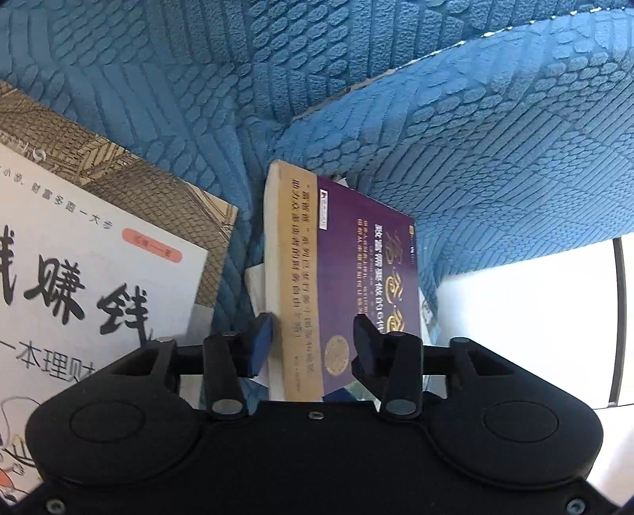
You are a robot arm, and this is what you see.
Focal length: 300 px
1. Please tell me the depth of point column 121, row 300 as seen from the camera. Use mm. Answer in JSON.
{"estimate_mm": 103}
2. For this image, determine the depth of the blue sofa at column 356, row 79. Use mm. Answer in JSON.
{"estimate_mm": 147}
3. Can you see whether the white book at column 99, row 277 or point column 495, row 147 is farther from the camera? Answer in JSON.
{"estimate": "point column 495, row 147"}
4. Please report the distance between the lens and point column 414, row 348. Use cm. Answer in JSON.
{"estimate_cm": 8.9}
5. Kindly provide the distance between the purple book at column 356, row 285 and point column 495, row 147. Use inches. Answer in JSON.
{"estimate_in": 5.6}
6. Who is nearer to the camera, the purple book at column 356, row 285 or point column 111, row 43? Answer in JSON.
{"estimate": "point column 111, row 43"}
